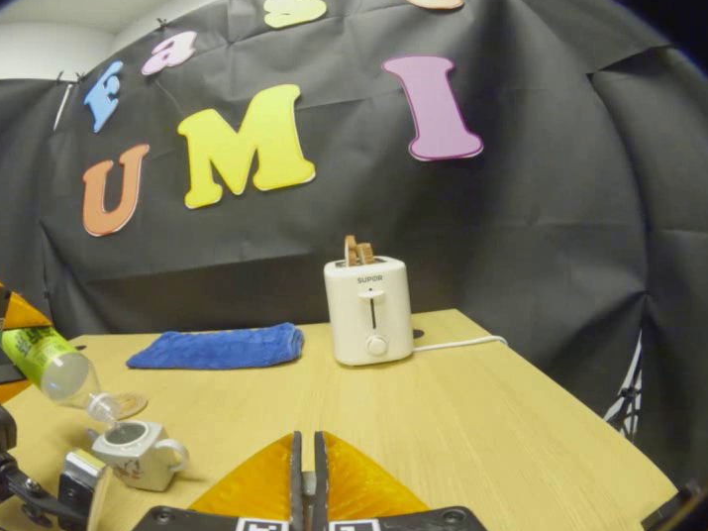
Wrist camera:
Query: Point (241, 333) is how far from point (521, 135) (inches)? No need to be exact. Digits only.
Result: 31
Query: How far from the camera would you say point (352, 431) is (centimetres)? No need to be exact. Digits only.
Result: 29
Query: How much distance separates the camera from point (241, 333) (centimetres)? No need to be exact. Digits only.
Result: 62
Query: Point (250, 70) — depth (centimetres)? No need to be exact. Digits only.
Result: 70
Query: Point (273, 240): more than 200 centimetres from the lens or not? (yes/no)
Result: No
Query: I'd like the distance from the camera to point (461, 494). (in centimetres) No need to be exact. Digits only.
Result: 17
